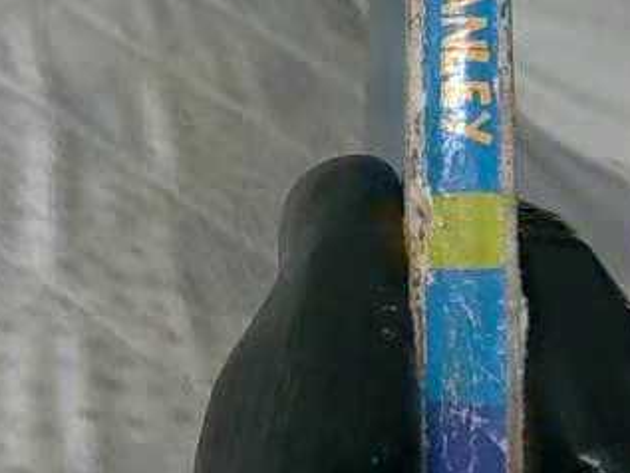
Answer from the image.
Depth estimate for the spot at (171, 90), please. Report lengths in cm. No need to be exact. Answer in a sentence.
The spot at (171, 90) is at a depth of 56 cm.
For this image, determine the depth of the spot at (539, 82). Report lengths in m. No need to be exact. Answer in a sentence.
The spot at (539, 82) appears at a camera distance of 0.51 m.
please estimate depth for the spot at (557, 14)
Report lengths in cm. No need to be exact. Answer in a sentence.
In camera coordinates, the spot at (557, 14) has a depth of 54 cm.
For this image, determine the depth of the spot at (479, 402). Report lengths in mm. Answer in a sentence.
The camera is separated from the spot at (479, 402) by 64 mm.
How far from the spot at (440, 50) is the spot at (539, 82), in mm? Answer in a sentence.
The spot at (539, 82) and the spot at (440, 50) are 464 mm apart.
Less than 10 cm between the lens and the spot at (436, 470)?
Yes.
